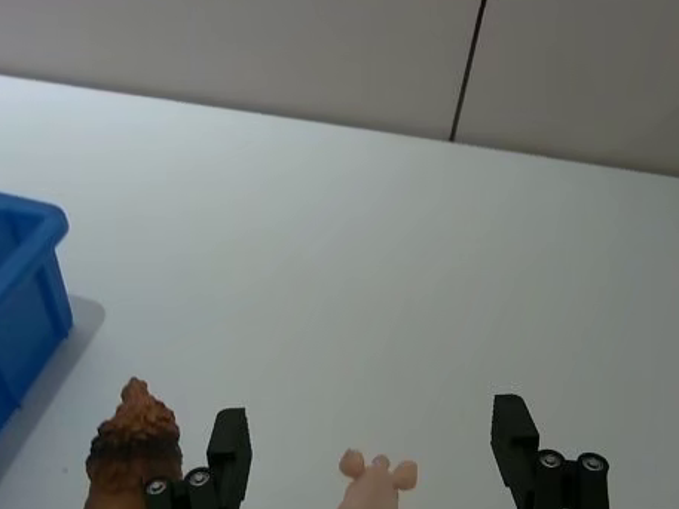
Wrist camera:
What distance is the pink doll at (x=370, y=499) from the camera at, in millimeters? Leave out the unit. 258
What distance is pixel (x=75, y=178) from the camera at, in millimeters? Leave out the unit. 433
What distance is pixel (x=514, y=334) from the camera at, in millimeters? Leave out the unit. 353
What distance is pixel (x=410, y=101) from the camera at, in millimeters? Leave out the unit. 517
